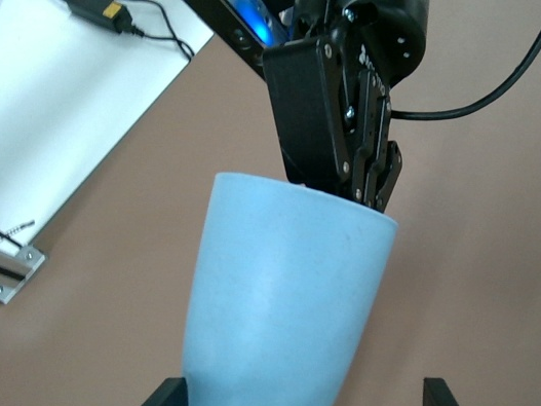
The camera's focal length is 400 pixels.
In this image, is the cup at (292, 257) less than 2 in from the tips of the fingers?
No

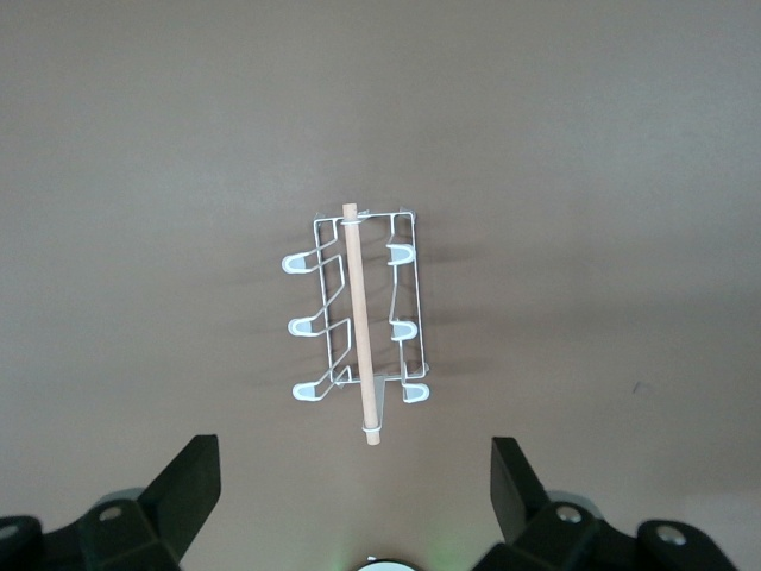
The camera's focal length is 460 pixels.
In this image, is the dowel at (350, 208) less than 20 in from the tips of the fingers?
Yes

